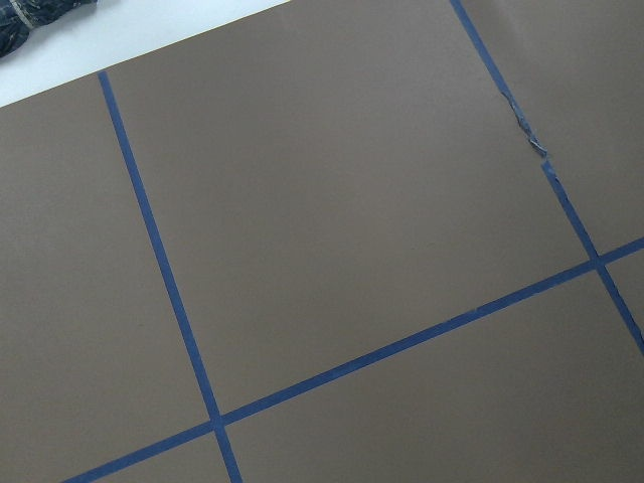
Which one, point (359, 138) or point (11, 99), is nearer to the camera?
point (359, 138)

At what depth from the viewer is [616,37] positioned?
1.698 feet

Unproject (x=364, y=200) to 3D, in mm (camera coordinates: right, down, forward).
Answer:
(43, -45, 482)

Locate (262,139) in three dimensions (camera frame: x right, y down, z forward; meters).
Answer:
(-0.064, -0.112, 0.499)

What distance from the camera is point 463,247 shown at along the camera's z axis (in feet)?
1.54

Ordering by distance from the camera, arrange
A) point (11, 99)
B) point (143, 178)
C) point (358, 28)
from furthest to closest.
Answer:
1. point (11, 99)
2. point (358, 28)
3. point (143, 178)

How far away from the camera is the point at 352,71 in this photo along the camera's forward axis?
0.52 m

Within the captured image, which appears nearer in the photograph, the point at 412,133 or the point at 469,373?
the point at 469,373

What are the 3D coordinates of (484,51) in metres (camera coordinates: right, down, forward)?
(0.179, -0.213, 0.518)

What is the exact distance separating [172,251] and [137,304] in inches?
2.45

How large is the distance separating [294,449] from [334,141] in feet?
1.01

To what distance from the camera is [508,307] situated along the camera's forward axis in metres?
0.46

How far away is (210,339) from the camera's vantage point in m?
0.45

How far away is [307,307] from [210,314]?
3.74 inches

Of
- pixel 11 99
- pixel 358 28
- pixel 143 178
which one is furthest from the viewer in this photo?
pixel 11 99

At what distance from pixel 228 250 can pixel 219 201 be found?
0.05 meters

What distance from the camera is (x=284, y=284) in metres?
0.47

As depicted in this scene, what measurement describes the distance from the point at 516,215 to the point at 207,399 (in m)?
0.35

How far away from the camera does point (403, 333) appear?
452 millimetres

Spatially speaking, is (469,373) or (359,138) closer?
(469,373)

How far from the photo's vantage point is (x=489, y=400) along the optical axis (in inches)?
17.19

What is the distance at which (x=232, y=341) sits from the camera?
0.45 m

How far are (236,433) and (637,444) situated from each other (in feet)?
1.21
